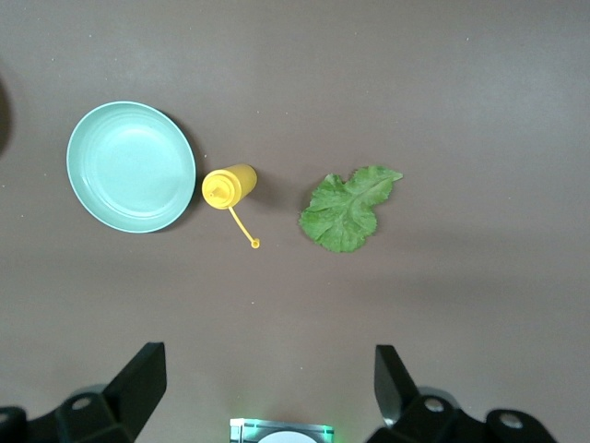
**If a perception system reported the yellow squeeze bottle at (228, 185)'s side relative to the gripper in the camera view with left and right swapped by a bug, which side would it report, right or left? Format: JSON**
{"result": "right"}

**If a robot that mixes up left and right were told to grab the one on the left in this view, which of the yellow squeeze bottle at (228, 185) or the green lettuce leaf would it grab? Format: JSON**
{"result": "the green lettuce leaf"}

